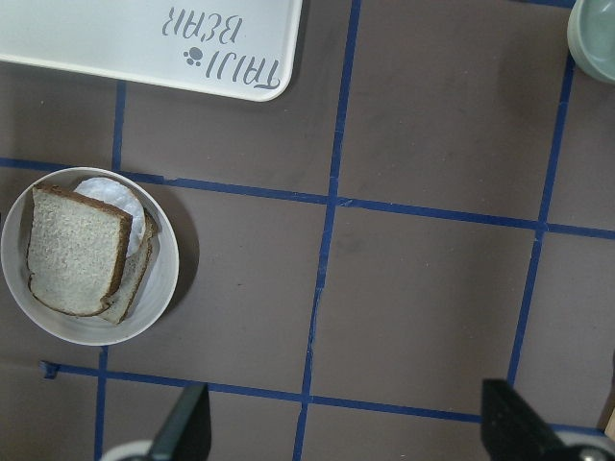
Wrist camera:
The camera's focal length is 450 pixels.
What depth would a depth sensor at the camera report for the plate at (164, 289)? In centimeters, please.
Answer:
The plate at (164, 289) sits about 49.9 centimetres away.
What's the range from the camera to the point at (38, 298)? In centimeters, please.
Answer:
49.6 centimetres, roughly.
how far away is the point at (161, 355) from the camera in this shot
In centimeters, please.
Answer:
53.0 centimetres.
